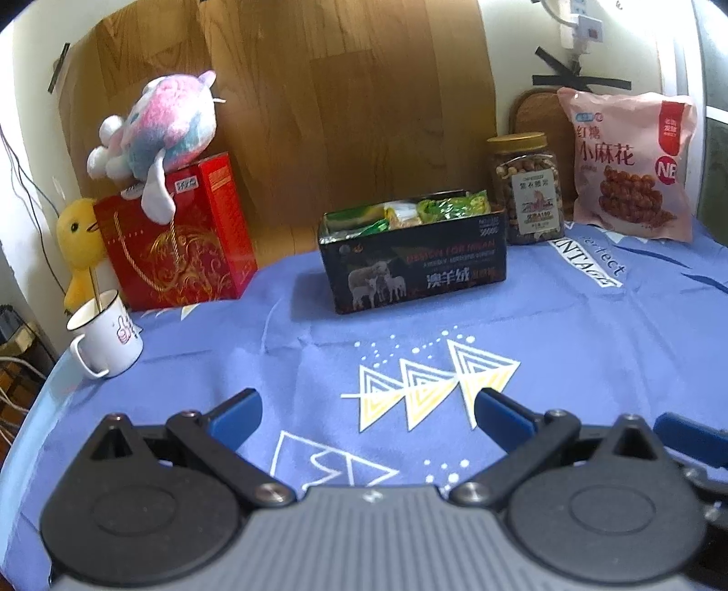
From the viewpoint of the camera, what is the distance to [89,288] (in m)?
0.369

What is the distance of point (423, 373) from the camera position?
27.7 cm

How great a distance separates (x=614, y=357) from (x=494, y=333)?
116 millimetres

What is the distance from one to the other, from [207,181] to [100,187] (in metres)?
0.242

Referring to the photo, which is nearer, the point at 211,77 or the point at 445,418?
the point at 445,418

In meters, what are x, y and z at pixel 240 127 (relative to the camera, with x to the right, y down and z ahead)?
(-0.200, -0.279, 0.427)

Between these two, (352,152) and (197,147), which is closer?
(197,147)

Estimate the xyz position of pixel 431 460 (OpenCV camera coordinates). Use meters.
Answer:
(0.039, 0.100, 0.210)

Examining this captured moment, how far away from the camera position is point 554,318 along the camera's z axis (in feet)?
0.968

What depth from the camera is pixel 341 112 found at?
1.401ft

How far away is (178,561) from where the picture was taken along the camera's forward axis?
3.5 centimetres

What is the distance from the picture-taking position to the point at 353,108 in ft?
1.395

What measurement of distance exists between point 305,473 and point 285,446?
1.20 inches

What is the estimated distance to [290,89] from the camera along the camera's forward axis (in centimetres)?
40.2

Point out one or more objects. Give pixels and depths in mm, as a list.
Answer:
- black box (412, 257): 344 mm

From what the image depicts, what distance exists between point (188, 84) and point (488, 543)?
1.645 ft

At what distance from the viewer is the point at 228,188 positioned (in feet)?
1.394
